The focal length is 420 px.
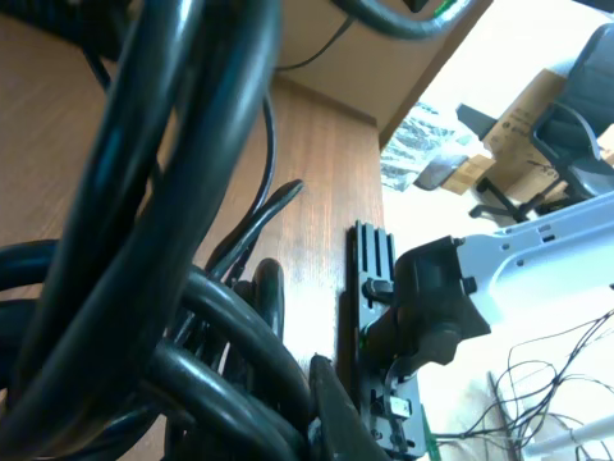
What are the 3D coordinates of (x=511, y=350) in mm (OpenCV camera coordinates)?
(830, 487, 1720)

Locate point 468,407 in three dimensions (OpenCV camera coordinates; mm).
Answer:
(570, 626, 1485)

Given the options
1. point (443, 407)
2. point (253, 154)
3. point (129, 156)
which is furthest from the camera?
point (443, 407)

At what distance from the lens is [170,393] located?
0.199ft

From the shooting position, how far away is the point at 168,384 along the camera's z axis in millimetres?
61

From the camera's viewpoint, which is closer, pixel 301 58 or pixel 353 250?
pixel 353 250

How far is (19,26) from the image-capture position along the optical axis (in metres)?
0.590

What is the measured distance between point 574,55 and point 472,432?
182.5cm

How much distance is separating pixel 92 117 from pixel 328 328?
0.407m

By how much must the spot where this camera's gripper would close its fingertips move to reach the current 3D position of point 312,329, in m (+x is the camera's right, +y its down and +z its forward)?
(0.011, 0.077, 0.369)

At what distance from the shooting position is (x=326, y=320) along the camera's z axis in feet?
1.576

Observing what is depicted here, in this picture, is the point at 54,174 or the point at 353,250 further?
the point at 353,250

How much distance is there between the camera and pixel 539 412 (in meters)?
1.480

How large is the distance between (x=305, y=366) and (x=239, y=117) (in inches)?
15.87

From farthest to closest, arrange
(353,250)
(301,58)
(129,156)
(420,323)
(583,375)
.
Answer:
(583,375)
(301,58)
(353,250)
(420,323)
(129,156)

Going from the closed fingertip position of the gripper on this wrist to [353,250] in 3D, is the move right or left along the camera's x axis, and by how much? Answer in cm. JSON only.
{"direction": "right", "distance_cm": 6.8}

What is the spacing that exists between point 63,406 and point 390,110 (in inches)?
33.70

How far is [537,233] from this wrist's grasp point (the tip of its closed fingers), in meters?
0.289

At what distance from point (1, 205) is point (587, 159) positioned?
7.633ft

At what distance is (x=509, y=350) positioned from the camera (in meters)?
1.717

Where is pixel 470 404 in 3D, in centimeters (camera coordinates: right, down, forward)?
(57.9, 61.7, 149.5)

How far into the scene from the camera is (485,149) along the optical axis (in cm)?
231.8

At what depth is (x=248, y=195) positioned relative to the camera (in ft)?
1.836

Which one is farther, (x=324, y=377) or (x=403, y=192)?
(x=403, y=192)

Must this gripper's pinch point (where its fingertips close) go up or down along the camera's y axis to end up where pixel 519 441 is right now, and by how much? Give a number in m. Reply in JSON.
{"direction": "down", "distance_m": 0.681}

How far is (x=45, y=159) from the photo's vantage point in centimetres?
45.8

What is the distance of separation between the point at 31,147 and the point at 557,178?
2503 millimetres
